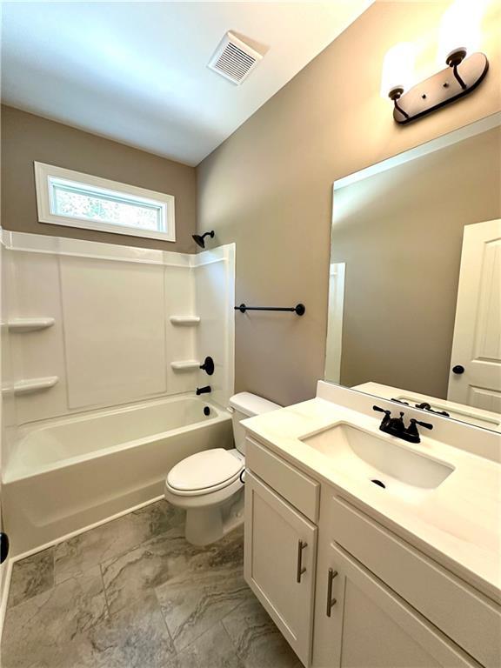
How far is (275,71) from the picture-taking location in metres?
1.43

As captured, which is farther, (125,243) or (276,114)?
(125,243)

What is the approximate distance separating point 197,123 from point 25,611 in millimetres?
2869

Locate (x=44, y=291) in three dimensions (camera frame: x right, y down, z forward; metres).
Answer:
(-1.50, -0.31, 1.93)

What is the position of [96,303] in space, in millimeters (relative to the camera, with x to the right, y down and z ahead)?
(-1241, -243, 2143)

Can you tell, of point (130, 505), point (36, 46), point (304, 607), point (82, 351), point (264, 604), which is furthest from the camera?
point (82, 351)

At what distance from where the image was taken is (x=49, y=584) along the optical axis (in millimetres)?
1293

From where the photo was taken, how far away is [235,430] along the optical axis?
187 centimetres

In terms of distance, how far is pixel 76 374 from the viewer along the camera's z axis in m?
2.09

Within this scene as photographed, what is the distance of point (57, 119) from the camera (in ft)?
6.07

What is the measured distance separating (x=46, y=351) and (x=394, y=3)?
8.80 ft

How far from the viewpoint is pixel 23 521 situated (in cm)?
143

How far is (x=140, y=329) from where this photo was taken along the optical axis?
2363 mm

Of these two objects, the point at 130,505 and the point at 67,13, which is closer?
the point at 67,13

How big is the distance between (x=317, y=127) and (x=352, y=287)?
86cm

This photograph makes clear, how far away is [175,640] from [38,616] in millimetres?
626

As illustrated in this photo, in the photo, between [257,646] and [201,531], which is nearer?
[257,646]

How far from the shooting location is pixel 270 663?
1010 millimetres

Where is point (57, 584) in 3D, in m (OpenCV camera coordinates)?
(-0.94, 1.22, 1.29)

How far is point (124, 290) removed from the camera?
2260mm

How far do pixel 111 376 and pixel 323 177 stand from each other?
7.02 feet

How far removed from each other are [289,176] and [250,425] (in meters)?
1.40

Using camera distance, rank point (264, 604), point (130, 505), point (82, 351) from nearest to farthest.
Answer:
point (264, 604), point (130, 505), point (82, 351)
